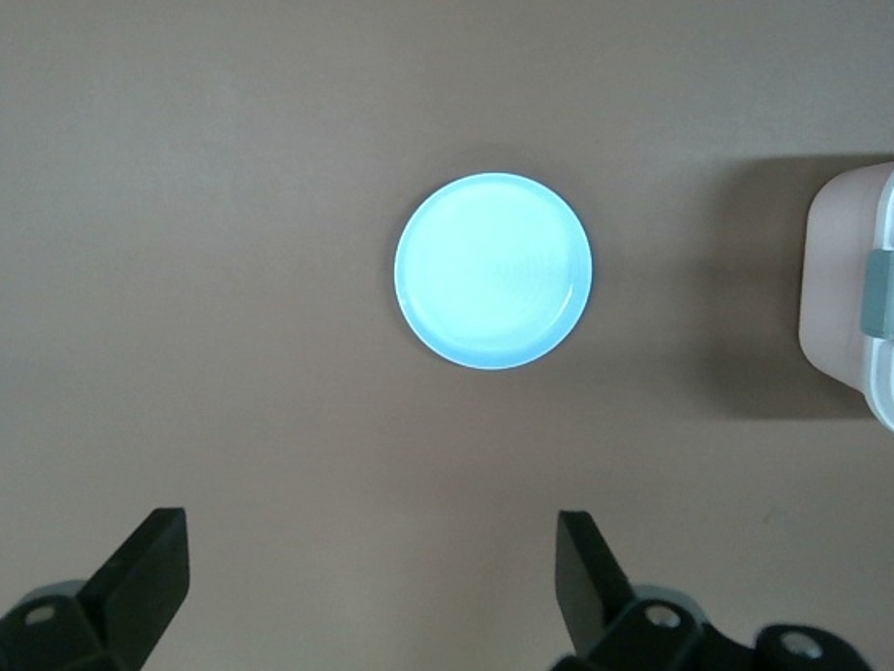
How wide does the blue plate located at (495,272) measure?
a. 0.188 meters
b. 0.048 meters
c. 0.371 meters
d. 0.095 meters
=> a. 0.188 meters
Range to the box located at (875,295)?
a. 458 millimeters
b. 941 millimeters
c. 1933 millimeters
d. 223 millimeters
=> a. 458 millimeters
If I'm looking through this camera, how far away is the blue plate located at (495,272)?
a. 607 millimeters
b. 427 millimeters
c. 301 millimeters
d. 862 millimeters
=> a. 607 millimeters
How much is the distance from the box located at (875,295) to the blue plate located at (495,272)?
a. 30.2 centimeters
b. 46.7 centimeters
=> a. 30.2 centimeters
